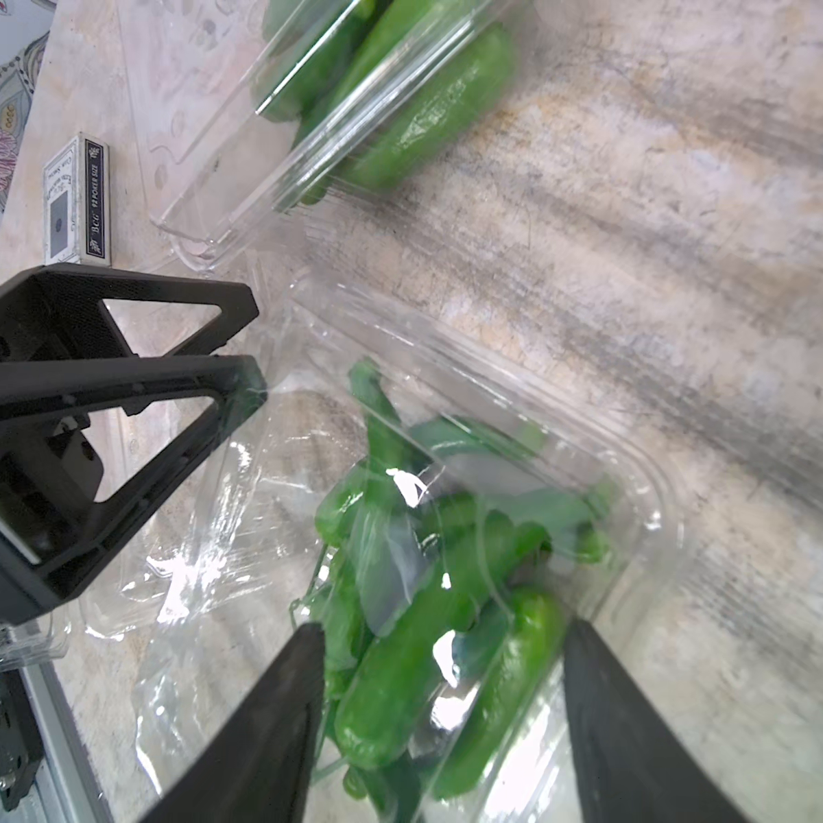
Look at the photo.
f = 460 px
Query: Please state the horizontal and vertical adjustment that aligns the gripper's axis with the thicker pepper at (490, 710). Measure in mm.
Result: right by 12, then down by 33
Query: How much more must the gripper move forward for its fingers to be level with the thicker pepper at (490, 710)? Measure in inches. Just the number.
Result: 0.4
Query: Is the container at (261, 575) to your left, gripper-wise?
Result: yes
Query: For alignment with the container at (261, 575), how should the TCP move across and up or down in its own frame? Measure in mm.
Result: left by 92, then down by 93
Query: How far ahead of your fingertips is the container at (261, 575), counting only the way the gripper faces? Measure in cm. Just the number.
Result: 10.7
